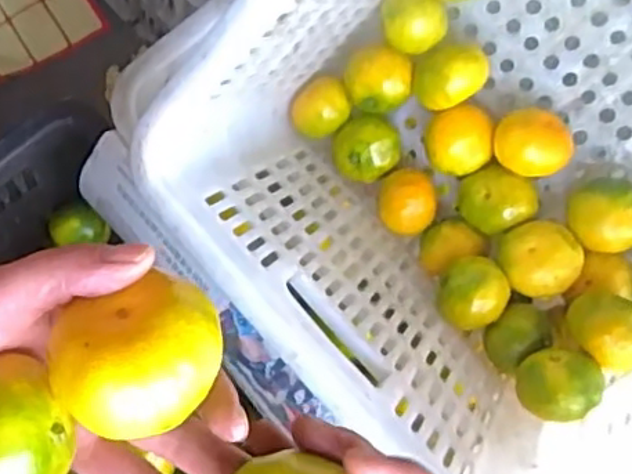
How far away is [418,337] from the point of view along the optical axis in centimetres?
61.2

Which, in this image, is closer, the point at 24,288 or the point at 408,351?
the point at 24,288

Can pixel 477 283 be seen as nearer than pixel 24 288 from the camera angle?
No

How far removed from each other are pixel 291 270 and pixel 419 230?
7.25 inches

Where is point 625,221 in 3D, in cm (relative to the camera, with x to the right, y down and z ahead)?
(21.8, -1.1, 63.3)

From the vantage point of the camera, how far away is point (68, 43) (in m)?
0.848

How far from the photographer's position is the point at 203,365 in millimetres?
254

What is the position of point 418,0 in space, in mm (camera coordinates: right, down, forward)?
(73, -179, 630)

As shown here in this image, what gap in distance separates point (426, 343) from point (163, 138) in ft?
0.839

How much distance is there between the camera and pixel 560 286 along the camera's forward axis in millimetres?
653

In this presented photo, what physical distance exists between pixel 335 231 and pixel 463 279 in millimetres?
102

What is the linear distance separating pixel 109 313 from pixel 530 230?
0.457m

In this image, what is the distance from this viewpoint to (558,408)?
1.976 feet

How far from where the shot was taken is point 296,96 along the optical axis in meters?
0.685

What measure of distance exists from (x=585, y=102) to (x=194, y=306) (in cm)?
49.6

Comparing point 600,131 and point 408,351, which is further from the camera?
point 600,131

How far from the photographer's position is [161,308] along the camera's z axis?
0.823 feet

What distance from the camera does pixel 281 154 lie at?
0.654 meters

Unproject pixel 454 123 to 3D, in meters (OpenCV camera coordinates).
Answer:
(0.103, -0.089, 0.656)

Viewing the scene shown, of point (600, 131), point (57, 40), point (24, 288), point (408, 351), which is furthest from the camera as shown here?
point (57, 40)

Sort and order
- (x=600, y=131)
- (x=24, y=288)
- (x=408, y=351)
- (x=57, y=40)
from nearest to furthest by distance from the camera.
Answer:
(x=24, y=288) < (x=408, y=351) < (x=600, y=131) < (x=57, y=40)

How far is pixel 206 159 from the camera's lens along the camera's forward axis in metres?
0.545

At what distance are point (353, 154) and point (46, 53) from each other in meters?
0.383
